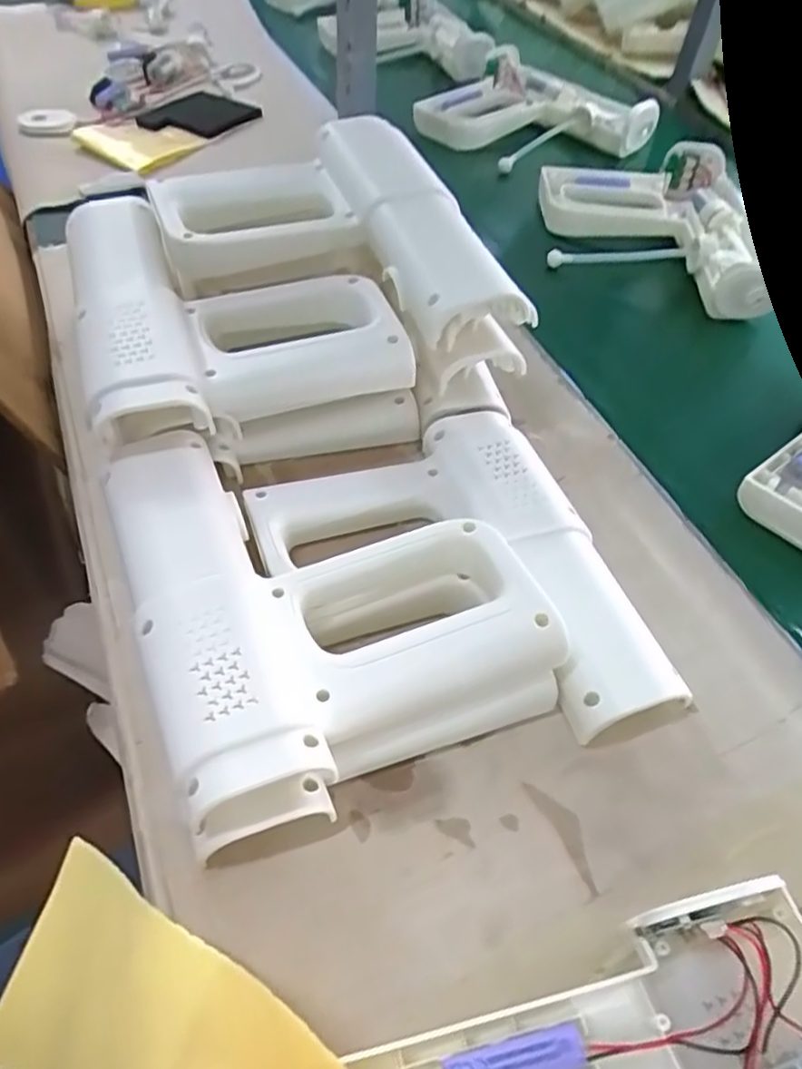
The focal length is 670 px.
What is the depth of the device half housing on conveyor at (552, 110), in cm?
73.9
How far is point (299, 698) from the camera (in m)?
0.316
